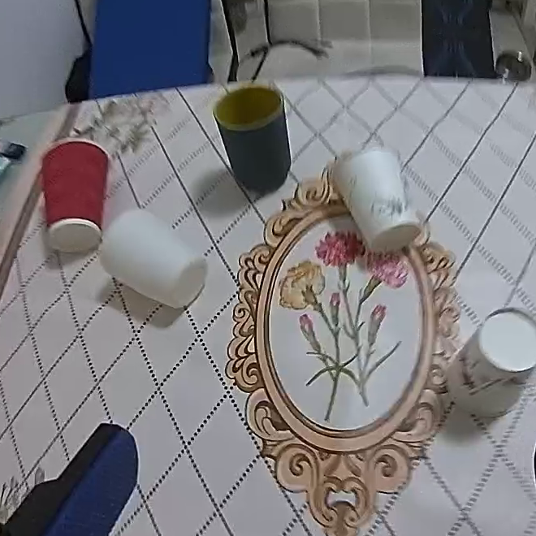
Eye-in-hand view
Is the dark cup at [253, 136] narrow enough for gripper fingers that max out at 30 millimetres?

No

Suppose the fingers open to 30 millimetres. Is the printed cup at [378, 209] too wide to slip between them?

Yes

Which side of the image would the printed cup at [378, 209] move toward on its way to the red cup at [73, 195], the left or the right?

Left

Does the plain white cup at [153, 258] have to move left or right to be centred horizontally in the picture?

Right

